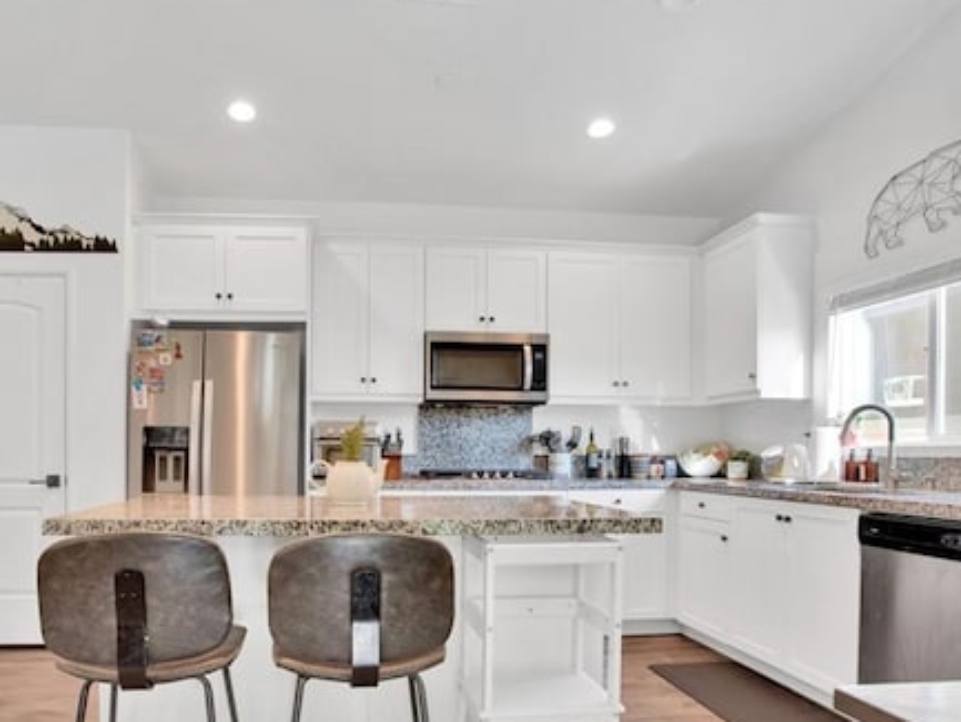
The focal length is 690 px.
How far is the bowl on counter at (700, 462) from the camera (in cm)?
443.0
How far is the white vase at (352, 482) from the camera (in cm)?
225.0
